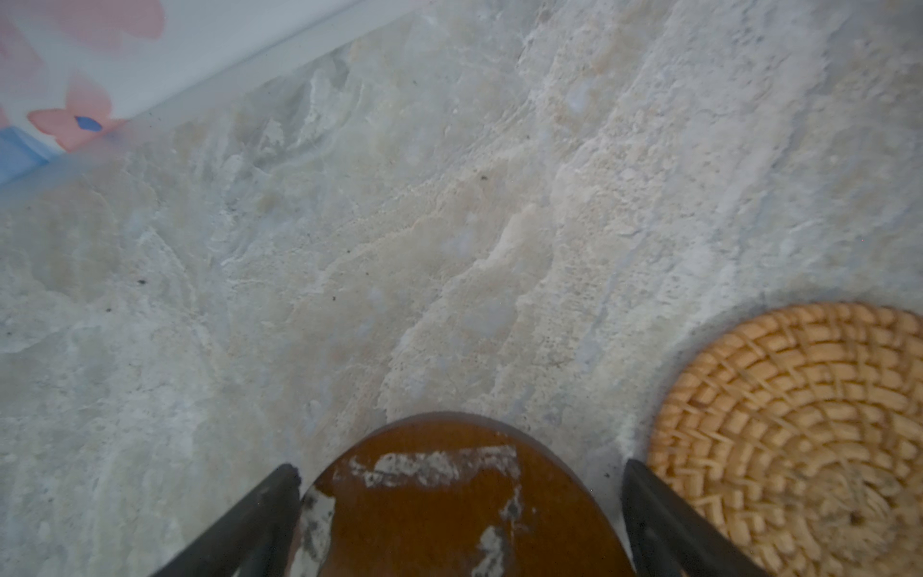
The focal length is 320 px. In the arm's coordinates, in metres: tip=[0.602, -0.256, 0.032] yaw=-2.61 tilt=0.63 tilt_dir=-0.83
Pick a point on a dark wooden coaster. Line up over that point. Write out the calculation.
Dark wooden coaster: at (439, 520)
Where the gripper would land: (451, 483)
Offset right in the image ≈ -0.001 m
Offset up in the image ≈ -0.004 m
Image right, in the arm's axes = (cos(yaw), sin(yaw)) = (cos(-2.61), sin(-2.61)) = (-0.862, -0.507)
Image up, in the arm's axes = (-sin(yaw), cos(yaw)) = (0.507, -0.862)
Move = offset right × image right + offset up × image up = -0.001 × (-0.862, -0.507) + (-0.004) × (0.507, -0.862) = (-0.001, 0.004) m
New position = tip + move = (0.602, -0.256) + (-0.001, 0.004) = (0.601, -0.252) m
Distance to move = √((-0.001)² + 0.004²) = 0.004 m
Lined up before moving (within 0.02 m)? 0.004 < 0.02, so yes
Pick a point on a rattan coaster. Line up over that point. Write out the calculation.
Rattan coaster: at (798, 439)
Where the gripper would land: (451, 483)
Offset right in the image ≈ 0.098 m
Offset up in the image ≈ 0.012 m
Image right, in the arm's axes = (cos(yaw), sin(yaw)) = (cos(-2.61), sin(-2.61)) = (-0.862, -0.507)
Image up, in the arm's axes = (-sin(yaw), cos(yaw)) = (0.507, -0.862)
Move = offset right × image right + offset up × image up = 0.098 × (-0.862, -0.507) + 0.012 × (0.507, -0.862) = (-0.078, -0.060) m
New position = tip + move = (0.602, -0.256) + (-0.078, -0.060) = (0.524, -0.316) m
Distance to move = √((-0.078)² + (-0.060)²) = 0.098 m
Lined up before moving (within 0.02 m)? 0.098 ≥ 0.02, so no
